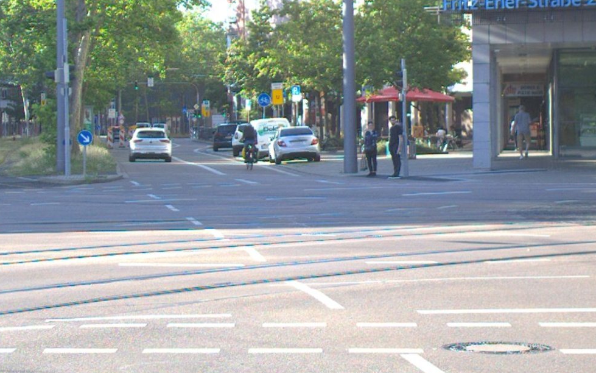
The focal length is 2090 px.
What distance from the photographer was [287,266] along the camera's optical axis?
2292 cm

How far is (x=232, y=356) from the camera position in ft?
46.2

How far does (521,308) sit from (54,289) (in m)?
4.98

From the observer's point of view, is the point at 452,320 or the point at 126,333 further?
the point at 452,320

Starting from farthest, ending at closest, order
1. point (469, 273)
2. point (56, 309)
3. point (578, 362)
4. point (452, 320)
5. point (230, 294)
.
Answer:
point (469, 273)
point (230, 294)
point (56, 309)
point (452, 320)
point (578, 362)

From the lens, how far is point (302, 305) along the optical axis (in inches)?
704

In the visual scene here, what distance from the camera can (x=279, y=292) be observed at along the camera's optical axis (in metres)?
19.6

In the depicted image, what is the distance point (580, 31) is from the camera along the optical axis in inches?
2512

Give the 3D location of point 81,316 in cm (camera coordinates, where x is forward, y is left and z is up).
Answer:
(1728, 179, -107)

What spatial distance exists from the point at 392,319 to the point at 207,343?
87.8 inches

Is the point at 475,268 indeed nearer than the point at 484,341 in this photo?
No

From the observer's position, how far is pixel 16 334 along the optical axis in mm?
15656

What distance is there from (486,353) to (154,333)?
2.67 metres

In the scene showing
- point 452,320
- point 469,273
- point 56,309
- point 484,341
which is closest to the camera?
point 484,341

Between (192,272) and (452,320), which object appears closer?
(452,320)

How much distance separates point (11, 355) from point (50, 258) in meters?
10.9

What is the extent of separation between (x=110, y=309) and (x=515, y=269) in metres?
5.78

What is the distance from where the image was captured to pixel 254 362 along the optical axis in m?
13.6

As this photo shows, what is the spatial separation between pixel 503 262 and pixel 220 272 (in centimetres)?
323

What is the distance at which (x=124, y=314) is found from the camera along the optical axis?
17418 mm

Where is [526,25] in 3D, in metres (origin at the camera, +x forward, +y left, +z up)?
(64.44, -7.04, 4.91)

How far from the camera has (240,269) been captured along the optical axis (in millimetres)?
22729

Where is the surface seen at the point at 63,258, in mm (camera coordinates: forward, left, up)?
(25031, 2815, -851)
